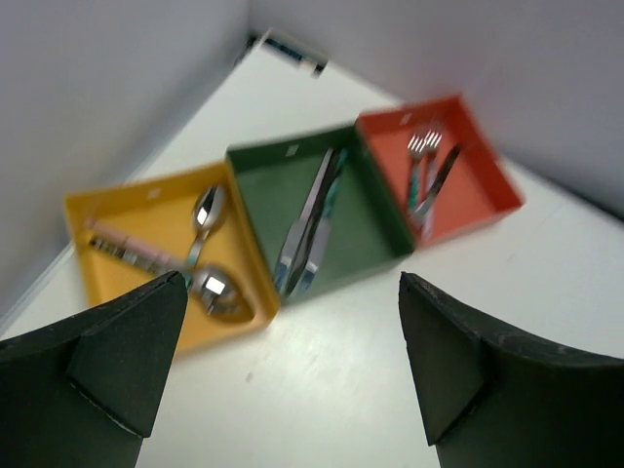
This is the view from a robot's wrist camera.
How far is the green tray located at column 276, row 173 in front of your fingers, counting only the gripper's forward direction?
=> 33 centimetres
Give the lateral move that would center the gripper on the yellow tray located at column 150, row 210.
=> 19 centimetres left
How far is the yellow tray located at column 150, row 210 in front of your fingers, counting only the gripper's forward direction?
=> 25 centimetres
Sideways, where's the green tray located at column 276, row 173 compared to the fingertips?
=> 4 centimetres left
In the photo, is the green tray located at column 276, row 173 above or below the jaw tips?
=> above
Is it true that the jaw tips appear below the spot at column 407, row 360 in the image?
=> no
